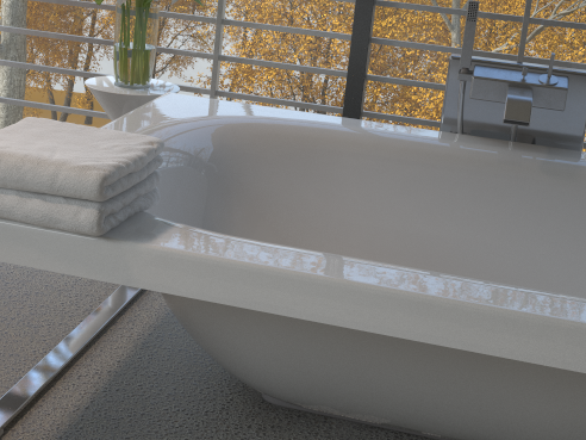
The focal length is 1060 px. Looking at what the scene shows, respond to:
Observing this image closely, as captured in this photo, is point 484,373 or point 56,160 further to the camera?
point 484,373

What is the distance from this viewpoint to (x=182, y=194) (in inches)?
107

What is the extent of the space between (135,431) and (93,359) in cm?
34

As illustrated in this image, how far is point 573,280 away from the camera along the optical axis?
110 inches

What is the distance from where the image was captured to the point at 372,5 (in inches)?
140

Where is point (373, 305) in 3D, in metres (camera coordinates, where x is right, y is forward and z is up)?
(0.13, 1.82, -0.14)

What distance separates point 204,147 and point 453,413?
1.01 meters

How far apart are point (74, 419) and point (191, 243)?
604mm

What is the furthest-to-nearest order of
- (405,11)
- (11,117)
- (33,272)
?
(405,11) > (11,117) > (33,272)

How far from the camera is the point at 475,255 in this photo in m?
2.85

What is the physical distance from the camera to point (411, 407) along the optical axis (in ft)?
7.28

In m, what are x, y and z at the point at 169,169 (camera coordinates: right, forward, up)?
(-0.31, 2.65, 0.13)

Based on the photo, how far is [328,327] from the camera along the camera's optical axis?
2.10 meters

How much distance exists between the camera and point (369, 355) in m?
2.12

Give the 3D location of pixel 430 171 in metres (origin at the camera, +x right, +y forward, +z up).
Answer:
(0.37, 2.89, 0.13)

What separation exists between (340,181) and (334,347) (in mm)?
869

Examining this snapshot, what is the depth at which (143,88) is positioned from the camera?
331cm

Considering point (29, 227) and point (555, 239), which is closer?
point (29, 227)

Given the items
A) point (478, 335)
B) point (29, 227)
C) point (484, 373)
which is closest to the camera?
point (478, 335)

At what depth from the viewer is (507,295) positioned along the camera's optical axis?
6.03 ft

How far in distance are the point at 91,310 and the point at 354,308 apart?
1191 millimetres

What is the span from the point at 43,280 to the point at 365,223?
920mm

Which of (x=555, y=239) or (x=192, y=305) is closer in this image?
(x=192, y=305)
